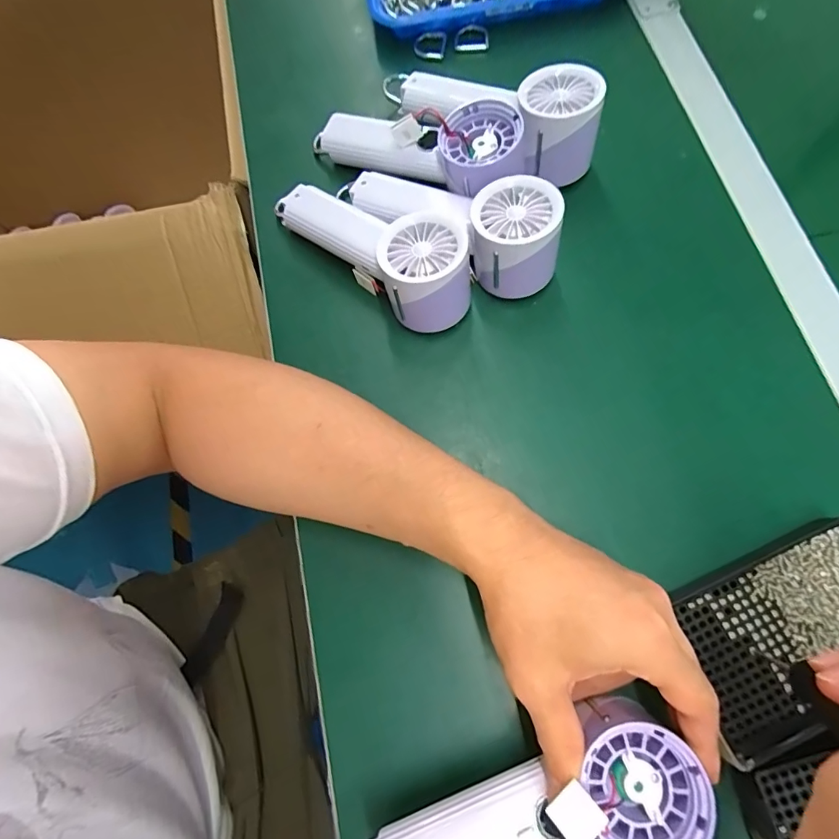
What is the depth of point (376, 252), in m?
0.33
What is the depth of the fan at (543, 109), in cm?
39.0
